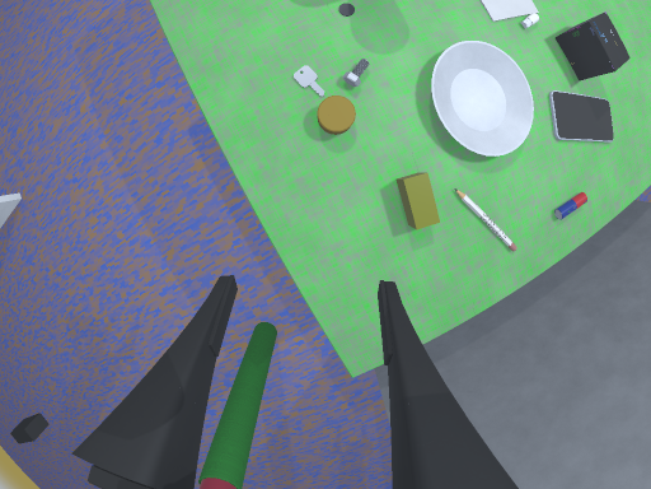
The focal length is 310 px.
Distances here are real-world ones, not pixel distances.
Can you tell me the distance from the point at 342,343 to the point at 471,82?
38.8cm

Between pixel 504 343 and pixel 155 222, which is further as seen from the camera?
pixel 155 222

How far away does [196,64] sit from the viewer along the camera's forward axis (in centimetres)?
32.4

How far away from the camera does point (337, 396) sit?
122.3cm

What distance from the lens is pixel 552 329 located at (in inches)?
21.60

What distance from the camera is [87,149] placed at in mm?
965

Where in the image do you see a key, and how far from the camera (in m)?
[308,79], 0.332 m

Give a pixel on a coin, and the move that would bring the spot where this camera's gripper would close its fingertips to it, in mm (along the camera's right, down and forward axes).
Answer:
[346, 9], offset (34, -309, 191)

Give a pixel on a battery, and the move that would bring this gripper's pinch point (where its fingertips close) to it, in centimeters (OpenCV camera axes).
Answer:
[571,205], offset (37.1, -7.3, 23.7)

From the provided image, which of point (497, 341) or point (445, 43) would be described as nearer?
point (445, 43)

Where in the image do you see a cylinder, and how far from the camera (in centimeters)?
(336, 115), 32.1 centimeters

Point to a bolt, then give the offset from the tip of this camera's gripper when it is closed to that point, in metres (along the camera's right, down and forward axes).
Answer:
[357, 71], offset (0.045, -0.215, 0.200)

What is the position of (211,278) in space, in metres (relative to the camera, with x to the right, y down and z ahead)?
(-0.420, 0.124, 1.093)

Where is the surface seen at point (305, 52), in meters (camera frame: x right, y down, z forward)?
(-0.024, -0.231, 0.327)

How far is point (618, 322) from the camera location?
428mm

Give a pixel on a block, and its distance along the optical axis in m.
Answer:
(418, 200), 0.335 m

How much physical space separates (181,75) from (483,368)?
1278 millimetres

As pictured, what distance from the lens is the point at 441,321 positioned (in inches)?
16.06

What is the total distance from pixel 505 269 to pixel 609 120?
331 millimetres

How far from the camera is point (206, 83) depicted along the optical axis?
13.03 inches

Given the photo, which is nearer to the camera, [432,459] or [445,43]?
[432,459]

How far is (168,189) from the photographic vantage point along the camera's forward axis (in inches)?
39.99

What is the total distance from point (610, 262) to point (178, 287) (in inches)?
56.06
